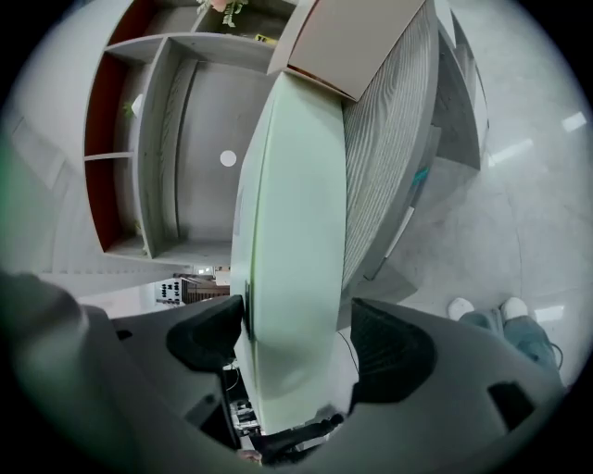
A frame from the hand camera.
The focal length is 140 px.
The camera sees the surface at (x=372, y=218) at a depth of 0.07 m.
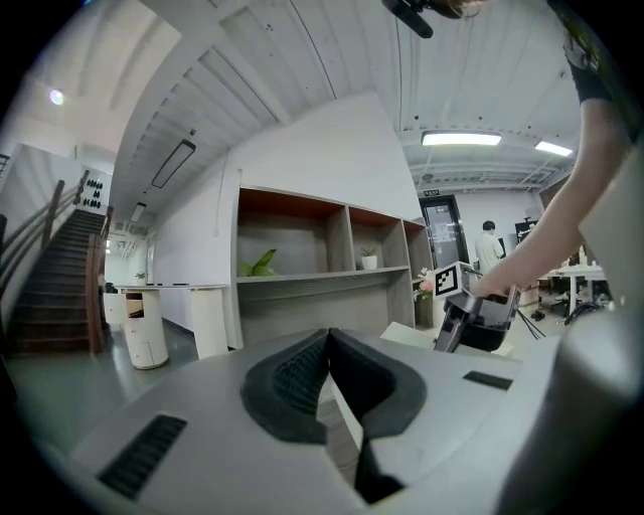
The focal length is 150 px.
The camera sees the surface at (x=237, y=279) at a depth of 0.28 m.
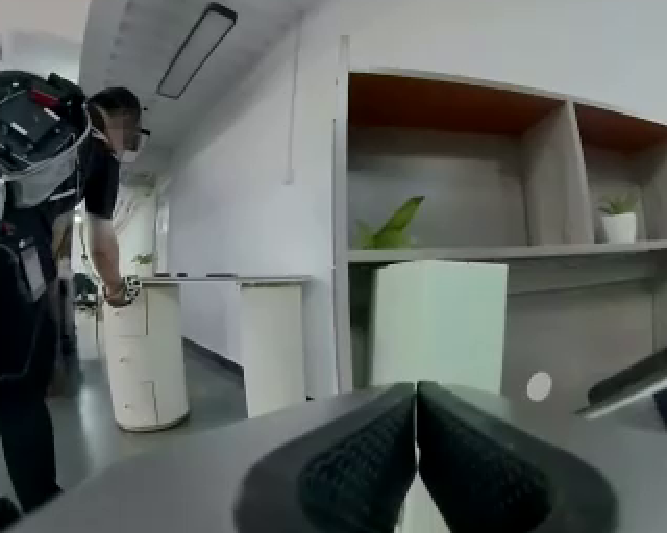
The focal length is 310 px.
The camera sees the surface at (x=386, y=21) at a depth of 1.30 m.
